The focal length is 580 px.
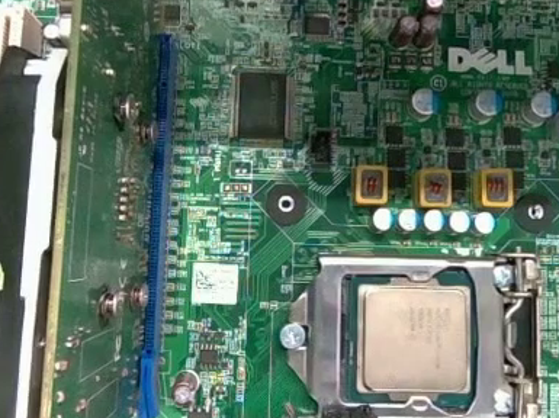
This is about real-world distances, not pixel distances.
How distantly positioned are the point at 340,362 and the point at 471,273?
0.046 meters

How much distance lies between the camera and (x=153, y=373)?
0.499 feet

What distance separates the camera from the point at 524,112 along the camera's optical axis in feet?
0.560

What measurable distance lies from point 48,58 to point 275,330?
0.098 metres

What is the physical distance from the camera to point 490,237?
0.169 metres

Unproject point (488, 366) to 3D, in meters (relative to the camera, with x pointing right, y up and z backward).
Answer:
(0.060, -0.045, -0.163)

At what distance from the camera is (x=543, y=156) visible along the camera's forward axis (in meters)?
0.171

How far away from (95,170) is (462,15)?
4.90 inches

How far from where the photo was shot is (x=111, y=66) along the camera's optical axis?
11.7 cm

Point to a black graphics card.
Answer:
[13, 315]

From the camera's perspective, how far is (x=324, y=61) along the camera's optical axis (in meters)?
0.173

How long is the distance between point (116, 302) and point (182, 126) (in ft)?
0.214

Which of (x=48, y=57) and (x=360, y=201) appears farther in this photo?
(x=360, y=201)

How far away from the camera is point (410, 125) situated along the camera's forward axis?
172mm

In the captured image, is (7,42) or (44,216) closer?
(44,216)

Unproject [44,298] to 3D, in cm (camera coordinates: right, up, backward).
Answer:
(-4.0, -1.5, -9.9)

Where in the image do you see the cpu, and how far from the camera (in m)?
[417,338], 0.162 m

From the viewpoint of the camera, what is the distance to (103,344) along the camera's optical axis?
0.121 metres
